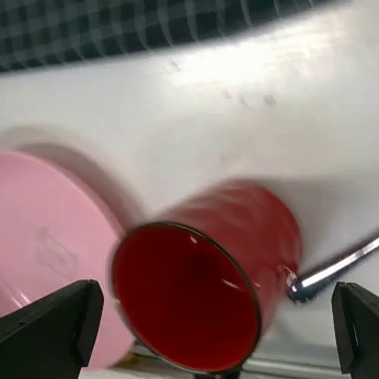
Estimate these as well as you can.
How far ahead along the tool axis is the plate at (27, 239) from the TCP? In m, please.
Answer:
Close to 0.160 m.
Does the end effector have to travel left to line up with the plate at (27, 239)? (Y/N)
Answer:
Y
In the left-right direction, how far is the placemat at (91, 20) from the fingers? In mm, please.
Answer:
Best guess: 81 mm left.
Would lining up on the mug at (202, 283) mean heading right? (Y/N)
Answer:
N
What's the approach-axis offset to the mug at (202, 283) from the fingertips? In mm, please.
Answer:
The mug at (202, 283): 78 mm.
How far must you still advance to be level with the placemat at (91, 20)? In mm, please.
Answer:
About 186 mm along the axis.
